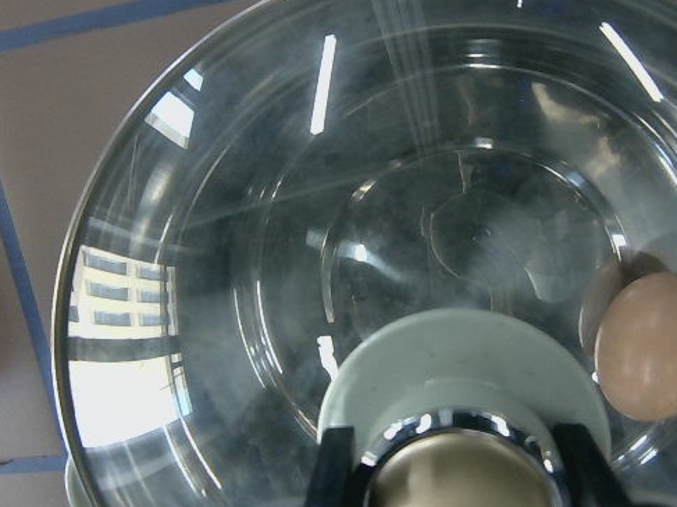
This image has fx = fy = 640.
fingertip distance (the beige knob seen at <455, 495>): 3.0 centimeters
